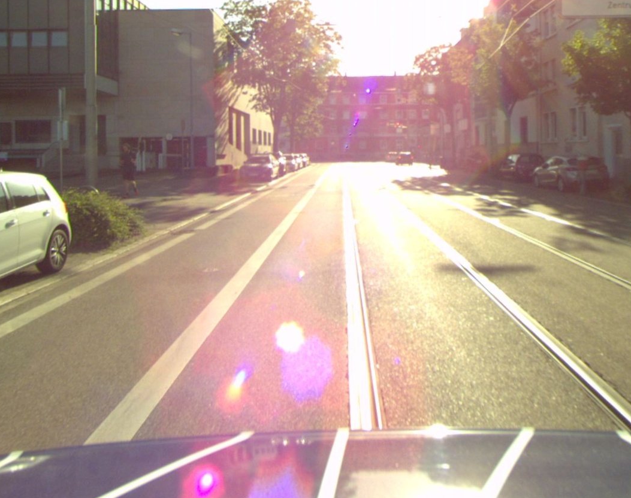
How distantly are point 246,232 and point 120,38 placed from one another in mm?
31848

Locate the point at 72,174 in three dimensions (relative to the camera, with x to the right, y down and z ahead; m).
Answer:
(-14.28, -4.55, 32.66)

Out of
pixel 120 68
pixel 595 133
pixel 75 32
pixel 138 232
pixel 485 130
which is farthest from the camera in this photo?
pixel 485 130

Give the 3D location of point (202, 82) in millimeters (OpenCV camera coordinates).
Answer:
(-8012, -11913, 37921)

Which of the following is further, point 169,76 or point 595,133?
point 169,76

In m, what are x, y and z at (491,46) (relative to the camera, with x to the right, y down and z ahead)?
(10.06, -11.52, 29.24)

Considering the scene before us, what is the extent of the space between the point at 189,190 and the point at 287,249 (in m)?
14.9

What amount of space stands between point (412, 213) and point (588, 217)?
437cm

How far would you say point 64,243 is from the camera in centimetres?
829

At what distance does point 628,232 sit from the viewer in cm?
1071

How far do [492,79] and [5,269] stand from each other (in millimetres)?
27168

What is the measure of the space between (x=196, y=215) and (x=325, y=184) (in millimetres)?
12360

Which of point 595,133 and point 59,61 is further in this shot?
point 59,61

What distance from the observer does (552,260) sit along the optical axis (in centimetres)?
815

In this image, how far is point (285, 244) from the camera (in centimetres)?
1036

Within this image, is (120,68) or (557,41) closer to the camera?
(557,41)

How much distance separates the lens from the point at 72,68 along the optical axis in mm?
34525

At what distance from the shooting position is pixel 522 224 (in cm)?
1194

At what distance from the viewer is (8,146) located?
39563 mm

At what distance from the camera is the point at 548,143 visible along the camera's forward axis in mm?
31200

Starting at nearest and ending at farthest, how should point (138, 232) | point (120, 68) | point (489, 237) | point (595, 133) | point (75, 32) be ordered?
point (489, 237) < point (138, 232) < point (595, 133) < point (75, 32) < point (120, 68)

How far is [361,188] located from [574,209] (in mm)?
9661

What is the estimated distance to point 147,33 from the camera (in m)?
37.5
